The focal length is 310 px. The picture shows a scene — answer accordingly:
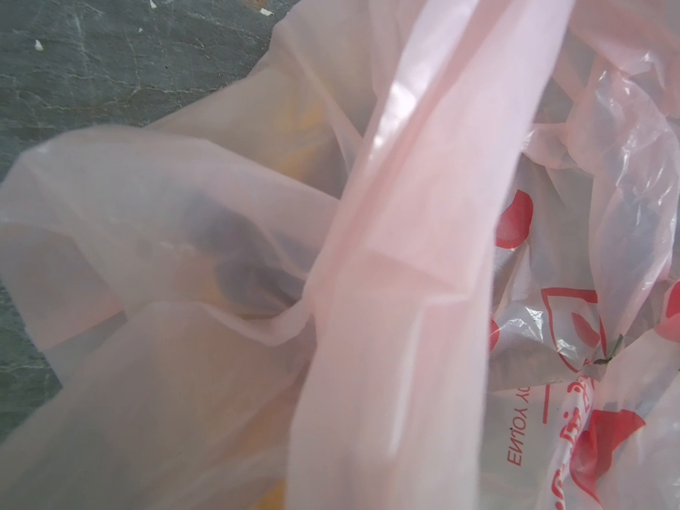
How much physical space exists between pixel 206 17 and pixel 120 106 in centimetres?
6.9

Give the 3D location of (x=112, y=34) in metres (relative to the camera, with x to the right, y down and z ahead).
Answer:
(-0.110, -0.100, 0.151)

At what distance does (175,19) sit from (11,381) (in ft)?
0.55

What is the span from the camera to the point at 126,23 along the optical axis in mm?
154

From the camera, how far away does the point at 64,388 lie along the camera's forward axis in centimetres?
12.3

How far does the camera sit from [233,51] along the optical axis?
0.562 feet

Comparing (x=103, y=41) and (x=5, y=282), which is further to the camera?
(x=103, y=41)

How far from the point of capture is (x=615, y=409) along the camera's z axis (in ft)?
0.44

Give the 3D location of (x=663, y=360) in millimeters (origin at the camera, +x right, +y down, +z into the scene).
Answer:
(148, 45, 132)

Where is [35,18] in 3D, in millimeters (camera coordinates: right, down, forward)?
(-136, -99, 141)

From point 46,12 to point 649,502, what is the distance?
32.0cm

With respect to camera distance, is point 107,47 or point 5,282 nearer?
point 5,282

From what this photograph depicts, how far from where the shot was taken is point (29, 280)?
0.13 meters

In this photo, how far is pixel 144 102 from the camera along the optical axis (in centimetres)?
15.1

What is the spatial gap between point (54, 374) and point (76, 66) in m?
0.12

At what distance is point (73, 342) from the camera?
12.9cm

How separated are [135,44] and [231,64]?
4.4 centimetres

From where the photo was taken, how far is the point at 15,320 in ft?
0.40

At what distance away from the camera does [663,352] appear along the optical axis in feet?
0.44

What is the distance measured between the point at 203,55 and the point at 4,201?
10.6cm
